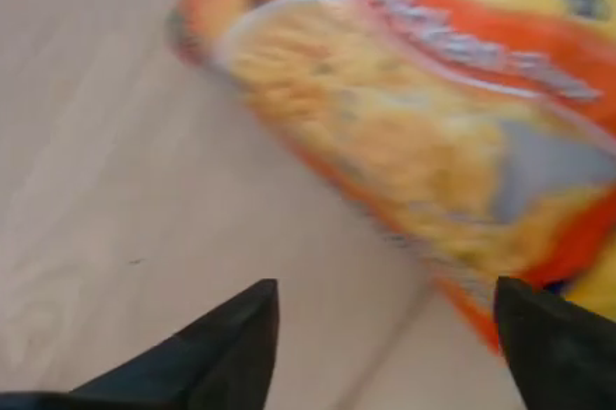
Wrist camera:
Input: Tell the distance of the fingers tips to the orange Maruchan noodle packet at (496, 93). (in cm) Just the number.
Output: 5.8
